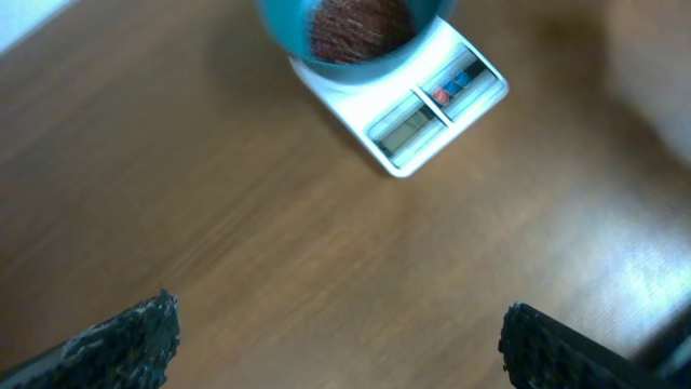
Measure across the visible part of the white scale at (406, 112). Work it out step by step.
Actual span ≈ 15.4 cm
Edges: (346, 126), (450, 27)
Span in the image = √((450 − 346)² + (126 − 27)²) = 144 px
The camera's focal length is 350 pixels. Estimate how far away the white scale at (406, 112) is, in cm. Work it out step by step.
Distance = focal length × actual span ÷ span in the image = 350 × 15.4 ÷ 144 = 37.4 cm
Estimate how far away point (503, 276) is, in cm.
33.2
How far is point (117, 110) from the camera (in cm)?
42.5
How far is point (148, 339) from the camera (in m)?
0.081
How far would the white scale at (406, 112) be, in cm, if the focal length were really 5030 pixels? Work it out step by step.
Distance = focal length × actual span ÷ span in the image = 5030 × 15.4 ÷ 144 = 537.9 cm
